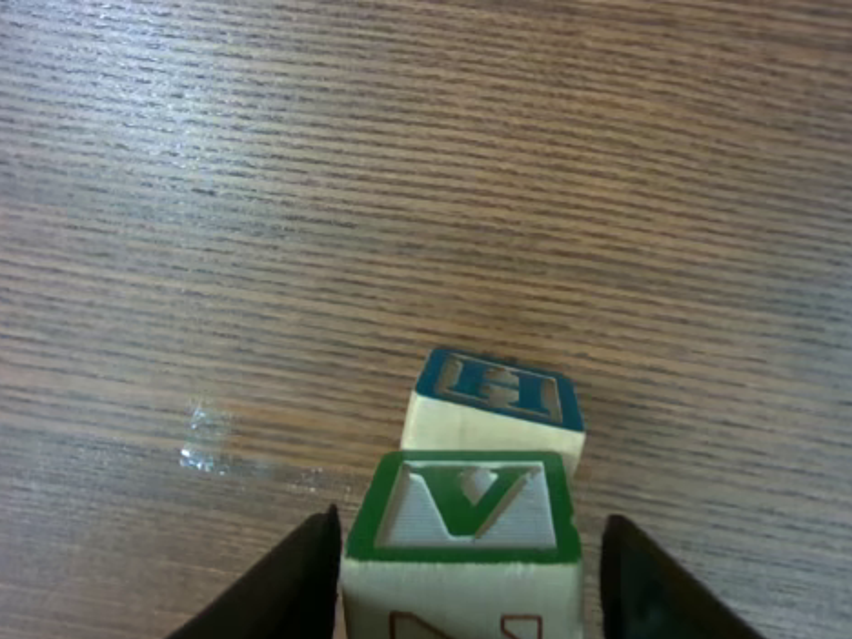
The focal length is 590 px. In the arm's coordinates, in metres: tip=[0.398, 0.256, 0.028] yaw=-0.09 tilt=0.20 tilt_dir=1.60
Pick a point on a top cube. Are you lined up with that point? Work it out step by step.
Top cube: pixel (488, 403)
Where the gripper would land: (468, 543)
Error right in the picture ~ 0.003 m
Error up in the picture ~ 0.021 m
Picture right, in the arm's axes = (cos(yaw), sin(yaw)) = (cos(-0.09), sin(-0.09)) = (0.996, -0.090)
Picture up, in the arm's axes = (-sin(yaw), cos(yaw)) = (0.090, 0.996)
Move = error right * picture right + error up * picture up = 0.003 * (0.996, -0.090) + 0.021 * (0.090, 0.996) = (0.005, 0.021) m
Goal = tip + move = (0.398, 0.256) + (0.005, 0.021) = (0.403, 0.277) m
Distance to move = sqrt(0.005**2 + 0.021**2) = 0.022 m
Lined up (within 0.02 m)? 0.022 >= 0.02, so no
